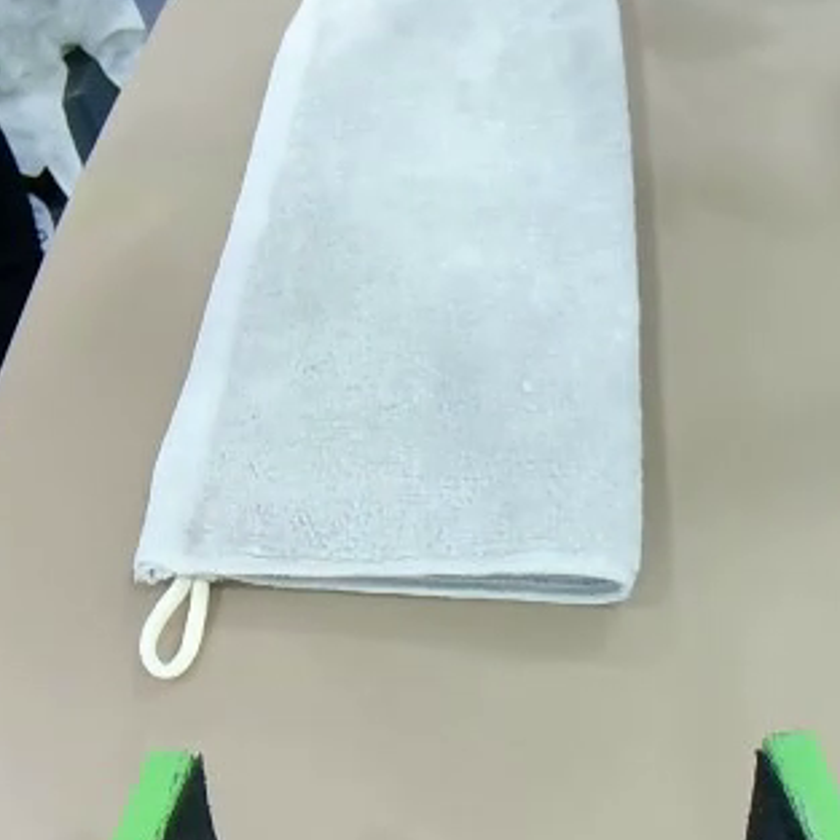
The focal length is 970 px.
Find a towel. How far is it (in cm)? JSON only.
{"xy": [425, 296], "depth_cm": 38.9}
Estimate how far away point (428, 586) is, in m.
0.33
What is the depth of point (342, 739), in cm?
30.6
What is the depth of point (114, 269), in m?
0.41
